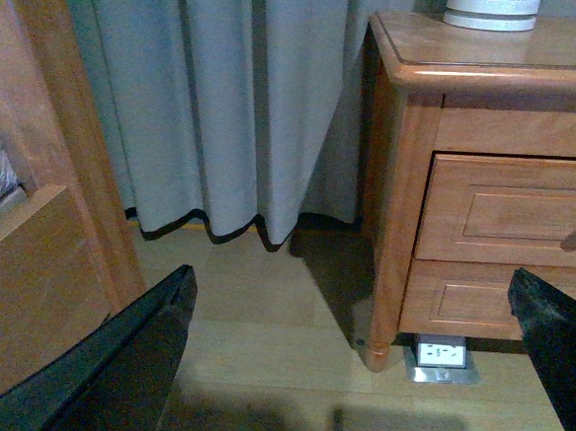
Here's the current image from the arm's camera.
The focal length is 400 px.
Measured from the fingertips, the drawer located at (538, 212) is 16.9 inches away.
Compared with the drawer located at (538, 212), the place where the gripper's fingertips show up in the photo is lower.
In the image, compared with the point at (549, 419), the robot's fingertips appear higher.
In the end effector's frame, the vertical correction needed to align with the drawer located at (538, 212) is 6.6 inches down.
